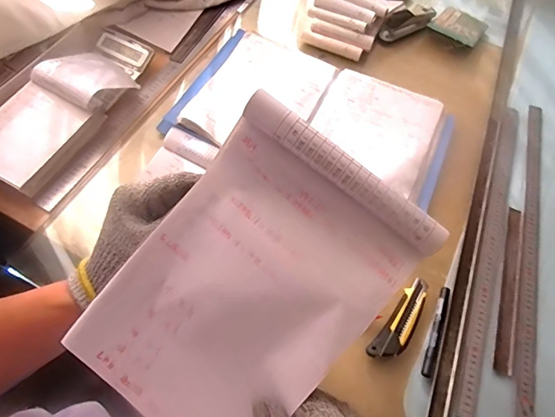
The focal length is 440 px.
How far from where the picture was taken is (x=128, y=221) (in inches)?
11.65

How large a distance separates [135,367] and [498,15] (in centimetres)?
115.2

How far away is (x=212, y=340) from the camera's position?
266mm

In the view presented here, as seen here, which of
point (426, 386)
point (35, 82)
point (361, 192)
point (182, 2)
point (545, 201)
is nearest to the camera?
point (361, 192)

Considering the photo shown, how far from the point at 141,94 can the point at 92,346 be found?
665 mm

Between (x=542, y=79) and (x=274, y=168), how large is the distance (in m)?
0.90

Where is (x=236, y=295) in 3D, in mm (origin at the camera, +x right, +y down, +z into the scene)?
(-25, 52, 265)

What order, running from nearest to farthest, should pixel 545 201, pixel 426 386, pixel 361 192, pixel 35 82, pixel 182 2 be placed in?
pixel 361 192
pixel 426 386
pixel 35 82
pixel 545 201
pixel 182 2

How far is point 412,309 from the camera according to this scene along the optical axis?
0.66m

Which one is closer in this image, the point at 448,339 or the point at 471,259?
the point at 448,339

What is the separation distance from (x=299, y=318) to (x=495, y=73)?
2.943 feet

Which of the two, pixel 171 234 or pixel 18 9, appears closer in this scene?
pixel 171 234

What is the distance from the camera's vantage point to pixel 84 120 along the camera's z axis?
2.361ft

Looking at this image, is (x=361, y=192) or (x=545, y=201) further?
(x=545, y=201)

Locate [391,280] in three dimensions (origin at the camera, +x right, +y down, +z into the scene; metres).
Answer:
(0.065, 0.041, 0.255)

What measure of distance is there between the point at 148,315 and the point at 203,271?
4.3cm

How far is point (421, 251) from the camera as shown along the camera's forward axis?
0.823ft

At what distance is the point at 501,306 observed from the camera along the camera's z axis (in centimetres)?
68.8

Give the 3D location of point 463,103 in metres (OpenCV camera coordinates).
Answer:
(0.376, -0.214, 0.905)

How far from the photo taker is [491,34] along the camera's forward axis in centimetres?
102.9

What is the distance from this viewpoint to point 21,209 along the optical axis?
67.9cm

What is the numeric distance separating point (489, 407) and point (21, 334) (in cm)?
59.3

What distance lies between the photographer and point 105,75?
76.2 centimetres
